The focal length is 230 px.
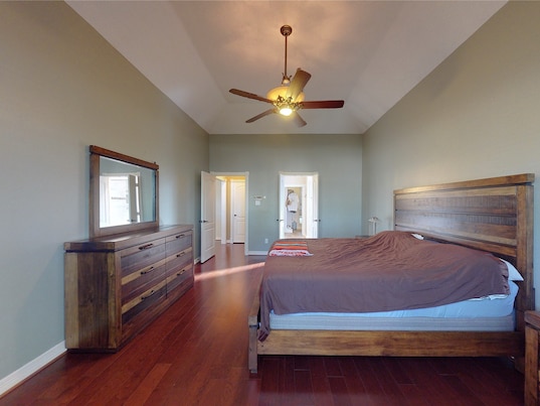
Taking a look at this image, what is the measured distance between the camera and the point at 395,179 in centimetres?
383

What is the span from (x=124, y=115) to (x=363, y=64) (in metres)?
3.34

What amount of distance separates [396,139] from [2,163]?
4.52m

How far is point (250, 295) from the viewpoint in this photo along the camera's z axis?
3.28m

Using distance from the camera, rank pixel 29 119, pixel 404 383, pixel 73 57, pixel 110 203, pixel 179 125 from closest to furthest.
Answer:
pixel 404 383 → pixel 29 119 → pixel 73 57 → pixel 110 203 → pixel 179 125

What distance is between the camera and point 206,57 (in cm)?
348

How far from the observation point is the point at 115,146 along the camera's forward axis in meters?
2.80

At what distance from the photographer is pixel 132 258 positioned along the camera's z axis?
7.70ft

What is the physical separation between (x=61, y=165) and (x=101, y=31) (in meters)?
1.44

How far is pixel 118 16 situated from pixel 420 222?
4100mm

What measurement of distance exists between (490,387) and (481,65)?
8.76ft

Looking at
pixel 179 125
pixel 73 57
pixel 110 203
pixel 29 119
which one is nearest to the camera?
pixel 29 119

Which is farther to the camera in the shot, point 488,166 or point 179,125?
point 179,125

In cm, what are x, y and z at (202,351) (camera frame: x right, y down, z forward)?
(-56, 128, 210)

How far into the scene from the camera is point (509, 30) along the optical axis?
175cm

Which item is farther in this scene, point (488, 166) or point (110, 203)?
point (110, 203)

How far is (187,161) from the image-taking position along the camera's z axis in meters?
4.78

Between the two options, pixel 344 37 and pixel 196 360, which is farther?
pixel 344 37

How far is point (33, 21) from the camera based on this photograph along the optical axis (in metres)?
1.91

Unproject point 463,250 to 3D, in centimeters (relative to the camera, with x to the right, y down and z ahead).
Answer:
(167, 41, 187)

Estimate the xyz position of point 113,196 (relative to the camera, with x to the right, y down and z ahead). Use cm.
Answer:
(-168, -7, 272)

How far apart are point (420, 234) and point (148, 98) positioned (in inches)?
162

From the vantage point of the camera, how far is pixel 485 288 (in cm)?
163
